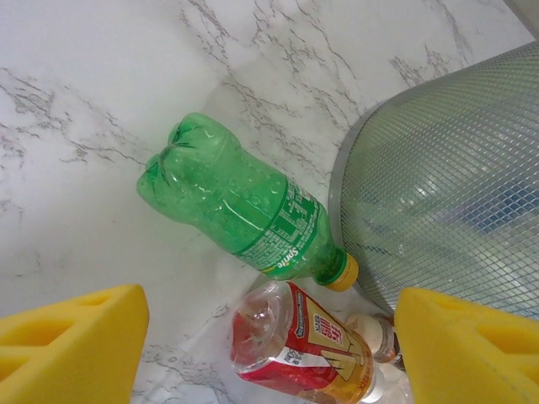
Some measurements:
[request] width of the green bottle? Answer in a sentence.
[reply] The breadth of the green bottle is about 5.7cm.
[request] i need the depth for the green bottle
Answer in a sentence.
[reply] From the lens, the green bottle is about 17.5cm away.
